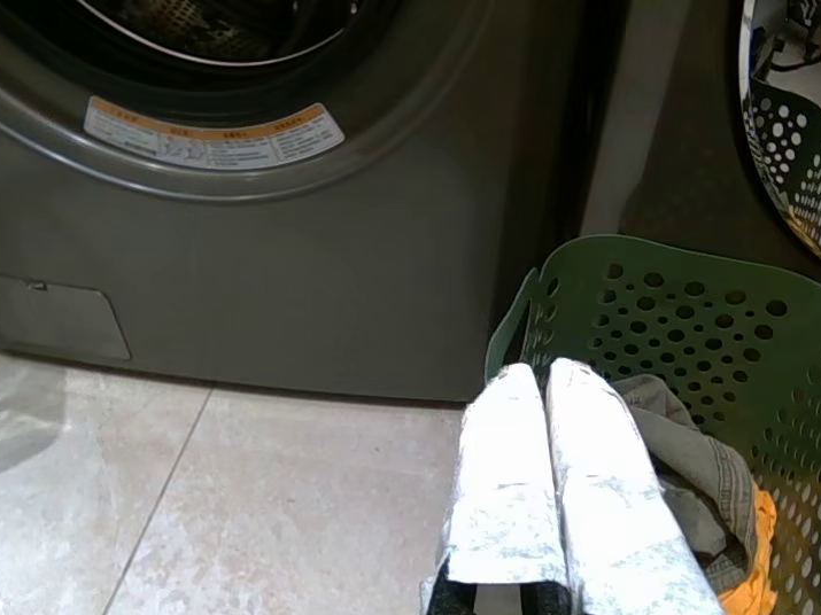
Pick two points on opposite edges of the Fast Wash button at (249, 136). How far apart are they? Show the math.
True size ≈ 23.8 cm
Endpoints: (86, 132), (343, 139)
Size in the image = √((343 - 86)² + (139 - 132)²) = 257 px
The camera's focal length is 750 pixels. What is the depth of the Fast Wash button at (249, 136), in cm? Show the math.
Depth = focal length · true size / size in the image = 750 · 23.8 / 257 = 69.5 cm
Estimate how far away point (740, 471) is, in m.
0.652
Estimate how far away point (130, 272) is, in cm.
79.6
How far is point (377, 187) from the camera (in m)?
0.689
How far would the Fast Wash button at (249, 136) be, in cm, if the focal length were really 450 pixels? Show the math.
Depth = focal length · true size / size in the image = 450 · 23.8 / 257 = 41.7 cm
